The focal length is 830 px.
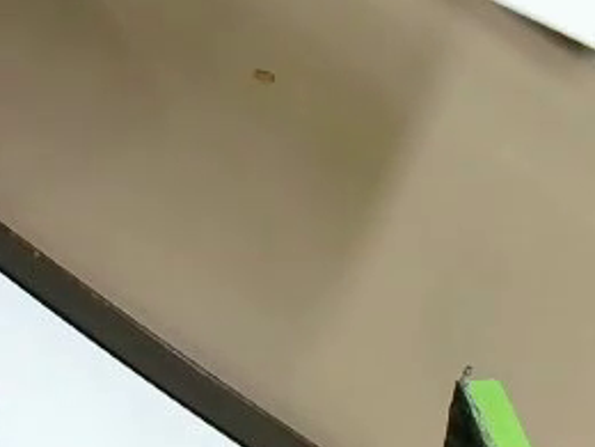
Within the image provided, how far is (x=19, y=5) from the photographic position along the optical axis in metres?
0.546

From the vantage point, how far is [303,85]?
1.952 feet

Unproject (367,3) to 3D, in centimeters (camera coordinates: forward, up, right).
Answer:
(64.3, 17.4, 5.8)

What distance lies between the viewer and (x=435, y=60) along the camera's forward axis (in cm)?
64.3

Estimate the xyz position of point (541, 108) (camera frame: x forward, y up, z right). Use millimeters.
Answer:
(661, 91, 203)

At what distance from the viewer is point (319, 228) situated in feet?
1.826

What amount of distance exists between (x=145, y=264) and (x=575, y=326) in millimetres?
318

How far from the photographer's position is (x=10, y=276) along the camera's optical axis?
470 mm

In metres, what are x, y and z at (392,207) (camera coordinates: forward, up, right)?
(0.581, 0.011, 0.067)

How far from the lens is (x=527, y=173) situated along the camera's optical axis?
63.1cm

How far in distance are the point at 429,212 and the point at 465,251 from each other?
0.039 m

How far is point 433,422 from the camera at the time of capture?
532mm

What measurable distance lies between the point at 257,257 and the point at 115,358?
0.378ft

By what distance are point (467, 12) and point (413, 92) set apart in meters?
0.109

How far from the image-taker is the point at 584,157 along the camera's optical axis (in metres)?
0.657

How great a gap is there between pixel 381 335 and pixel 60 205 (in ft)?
0.735

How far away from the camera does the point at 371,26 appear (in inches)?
25.01

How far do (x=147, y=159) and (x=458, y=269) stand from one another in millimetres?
230
